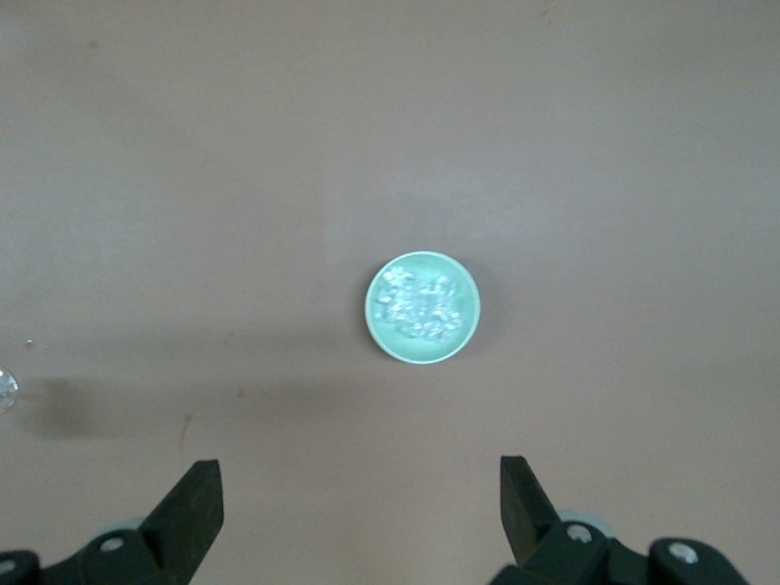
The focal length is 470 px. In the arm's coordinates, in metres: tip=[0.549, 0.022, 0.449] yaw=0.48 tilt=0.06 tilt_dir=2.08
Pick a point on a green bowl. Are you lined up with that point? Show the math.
Green bowl: pixel (427, 265)
Spot straight below the gripper: (381, 325)
Offset right in the picture: about 0.058 m
Offset up in the picture: about 0.073 m
Picture right, in the arm's axes = (cos(yaw), sin(yaw)) = (cos(0.48), sin(0.48)) = (0.887, 0.462)
Picture up, in the arm's axes = (-sin(yaw), cos(yaw)) = (-0.462, 0.887)
Move = offset right * picture right + offset up * picture up = 0.058 * (0.887, 0.462) + 0.073 * (-0.462, 0.887) = (0.018, 0.092) m
New position = tip + move = (0.549, 0.022) + (0.018, 0.092) = (0.567, 0.114) m
Distance to move = sqrt(0.018^2 + 0.092^2) = 0.094 m
Lined up (within 0.02 m)? 0.094 >= 0.02, so no
